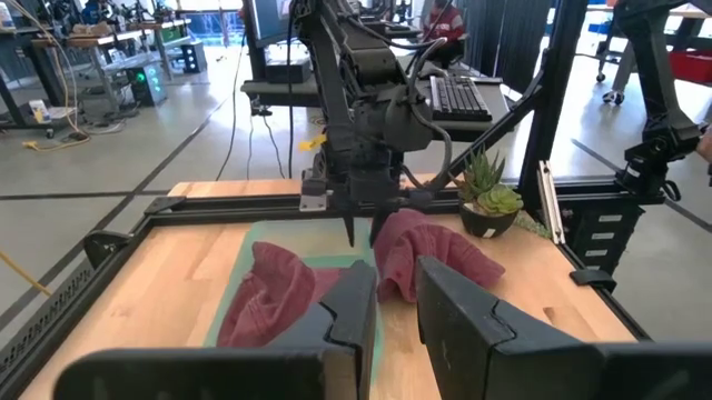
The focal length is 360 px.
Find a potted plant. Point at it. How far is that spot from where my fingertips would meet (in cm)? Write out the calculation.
Where the fingertips would meet: at (392, 266), depth ≈ 11.0 cm
Potted plant: at (488, 200), depth ≈ 61.2 cm
Ahead = object depth - fingertip depth = 61.2 - 11.0 = 50.2 cm
Right of the fingertips ≈ 21.1 cm
Down from the fingertips ≈ -2.4 cm
Distance = √(ahead² + right² + down²) = √(50.2² + 21.1² + (-2.4)²) = 54.5 cm
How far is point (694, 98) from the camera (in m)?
3.32
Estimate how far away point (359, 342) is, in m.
0.06
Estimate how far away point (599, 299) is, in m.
0.51
